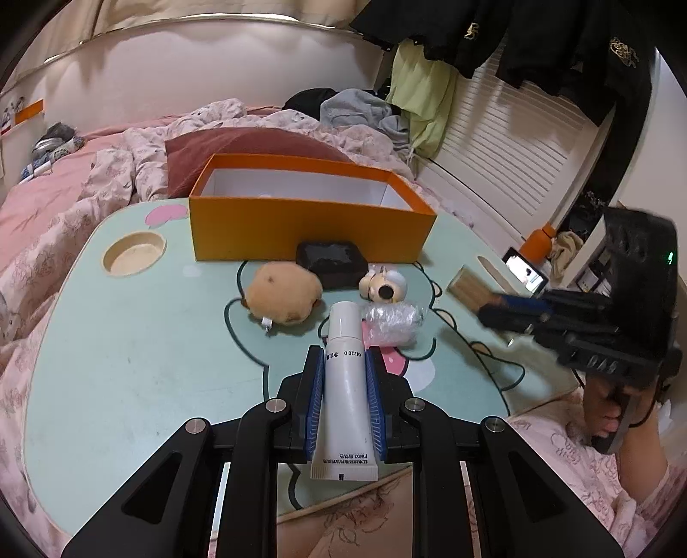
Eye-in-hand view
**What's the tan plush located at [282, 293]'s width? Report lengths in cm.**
About 4.8 centimetres across.

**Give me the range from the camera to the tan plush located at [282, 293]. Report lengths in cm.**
It's roughly 17.9 centimetres from the lens.

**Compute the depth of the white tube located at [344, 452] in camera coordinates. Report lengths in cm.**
8.7 centimetres, roughly.

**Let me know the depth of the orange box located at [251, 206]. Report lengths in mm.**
I'd estimate 198 millimetres.

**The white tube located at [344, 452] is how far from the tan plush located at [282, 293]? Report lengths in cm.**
I'd say 11.7 centimetres.

